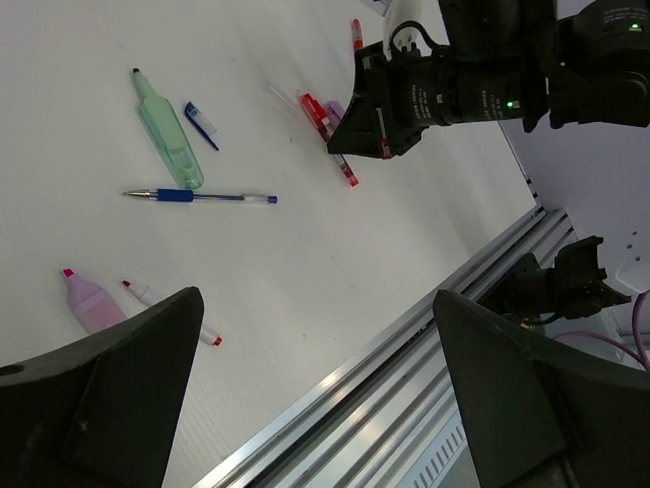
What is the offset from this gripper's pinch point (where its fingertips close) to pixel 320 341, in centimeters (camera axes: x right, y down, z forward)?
(-0.4, 7.1, 23.6)

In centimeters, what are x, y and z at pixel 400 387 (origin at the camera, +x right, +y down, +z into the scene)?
(8.1, 15.2, 43.0)

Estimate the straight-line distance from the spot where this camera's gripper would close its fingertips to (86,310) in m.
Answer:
0.205

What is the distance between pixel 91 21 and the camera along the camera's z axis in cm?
33.2

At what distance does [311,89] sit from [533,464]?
1.483ft

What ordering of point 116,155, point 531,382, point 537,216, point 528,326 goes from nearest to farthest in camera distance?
point 531,382 < point 116,155 < point 528,326 < point 537,216

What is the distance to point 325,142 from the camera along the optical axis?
0.456 m

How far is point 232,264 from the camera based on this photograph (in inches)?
13.83

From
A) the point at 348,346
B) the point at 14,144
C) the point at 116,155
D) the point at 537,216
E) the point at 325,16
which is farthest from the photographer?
the point at 537,216

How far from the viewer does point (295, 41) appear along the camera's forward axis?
18.50 inches

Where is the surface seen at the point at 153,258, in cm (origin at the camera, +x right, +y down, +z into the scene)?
(-13.7, 0.9, 31.3)

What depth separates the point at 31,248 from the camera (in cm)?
26.9

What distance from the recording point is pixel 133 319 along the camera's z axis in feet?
0.354

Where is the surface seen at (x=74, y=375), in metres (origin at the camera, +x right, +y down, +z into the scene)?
(-0.047, 0.024, 0.073)

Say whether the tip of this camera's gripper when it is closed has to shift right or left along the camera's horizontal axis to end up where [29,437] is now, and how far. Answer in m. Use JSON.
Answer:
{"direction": "left", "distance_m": 0.045}

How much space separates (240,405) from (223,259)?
12.3cm

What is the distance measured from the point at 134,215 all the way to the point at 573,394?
31.8 centimetres

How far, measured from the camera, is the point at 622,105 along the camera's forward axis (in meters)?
0.259

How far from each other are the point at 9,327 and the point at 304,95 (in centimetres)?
34.8

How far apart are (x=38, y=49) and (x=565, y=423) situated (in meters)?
0.398

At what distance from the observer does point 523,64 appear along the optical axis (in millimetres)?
278

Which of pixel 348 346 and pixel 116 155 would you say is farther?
pixel 348 346

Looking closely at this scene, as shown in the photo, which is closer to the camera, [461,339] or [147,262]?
[461,339]

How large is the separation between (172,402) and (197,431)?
212mm

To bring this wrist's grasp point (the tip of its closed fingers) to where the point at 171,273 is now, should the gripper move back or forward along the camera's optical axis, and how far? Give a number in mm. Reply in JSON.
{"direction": "forward", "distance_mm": 169}

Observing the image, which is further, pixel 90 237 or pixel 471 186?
pixel 471 186

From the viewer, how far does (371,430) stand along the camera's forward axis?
0.394 meters
